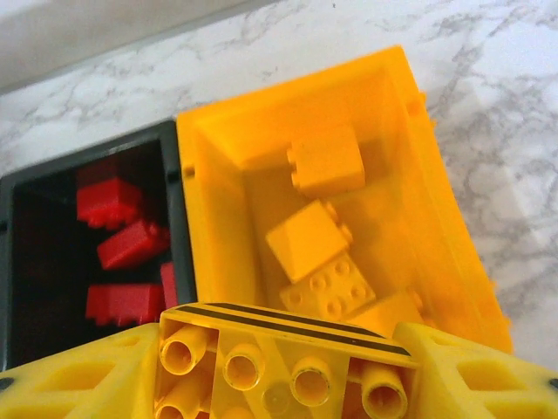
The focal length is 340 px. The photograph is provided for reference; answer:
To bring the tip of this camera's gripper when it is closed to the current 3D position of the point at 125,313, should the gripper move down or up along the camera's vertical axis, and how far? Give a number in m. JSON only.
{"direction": "down", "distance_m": 0.028}

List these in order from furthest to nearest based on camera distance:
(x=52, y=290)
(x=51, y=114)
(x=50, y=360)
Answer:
(x=51, y=114) > (x=52, y=290) > (x=50, y=360)

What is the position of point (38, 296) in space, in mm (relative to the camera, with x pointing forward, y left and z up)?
(197, 139, -49)

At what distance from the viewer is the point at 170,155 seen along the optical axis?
179 millimetres

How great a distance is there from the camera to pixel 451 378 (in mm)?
65

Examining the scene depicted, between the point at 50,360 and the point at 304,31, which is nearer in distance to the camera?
the point at 50,360

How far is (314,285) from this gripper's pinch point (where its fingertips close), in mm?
108

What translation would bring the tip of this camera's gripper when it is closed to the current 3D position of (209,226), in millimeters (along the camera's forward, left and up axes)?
(75, 35, 29)

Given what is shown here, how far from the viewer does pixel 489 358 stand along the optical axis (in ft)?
0.23

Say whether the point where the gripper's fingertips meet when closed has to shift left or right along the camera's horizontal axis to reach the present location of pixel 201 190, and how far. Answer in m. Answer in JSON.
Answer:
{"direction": "left", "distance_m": 0.039}

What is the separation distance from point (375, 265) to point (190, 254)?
114 millimetres

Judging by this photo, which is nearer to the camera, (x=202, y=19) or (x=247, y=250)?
(x=247, y=250)

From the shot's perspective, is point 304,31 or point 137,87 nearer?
point 304,31

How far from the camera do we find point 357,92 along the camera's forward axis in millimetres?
178

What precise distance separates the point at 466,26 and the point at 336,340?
25.0 centimetres

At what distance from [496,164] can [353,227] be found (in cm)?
9.6

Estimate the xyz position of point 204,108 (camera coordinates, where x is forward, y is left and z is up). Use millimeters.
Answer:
(180, 39, 54)

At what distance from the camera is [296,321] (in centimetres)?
9.3

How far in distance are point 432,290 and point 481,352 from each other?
0.12m

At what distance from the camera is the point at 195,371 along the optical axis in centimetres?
8.5

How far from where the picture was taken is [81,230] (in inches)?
9.41

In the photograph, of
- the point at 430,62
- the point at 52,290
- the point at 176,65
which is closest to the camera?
the point at 52,290

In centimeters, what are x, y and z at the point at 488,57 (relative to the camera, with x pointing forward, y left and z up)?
(22.8, -14.1, 10.4)

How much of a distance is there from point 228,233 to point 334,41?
0.17 m

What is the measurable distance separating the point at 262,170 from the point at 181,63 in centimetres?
13.0

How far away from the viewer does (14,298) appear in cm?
18.6

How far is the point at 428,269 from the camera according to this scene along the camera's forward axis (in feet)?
0.60
